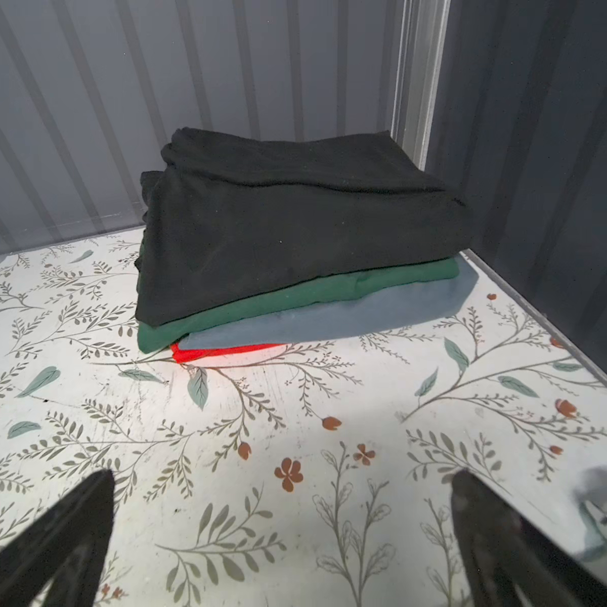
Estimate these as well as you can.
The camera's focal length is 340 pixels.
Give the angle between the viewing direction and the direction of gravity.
47 degrees.
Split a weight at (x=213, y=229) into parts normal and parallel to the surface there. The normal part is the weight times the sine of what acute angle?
79 degrees.
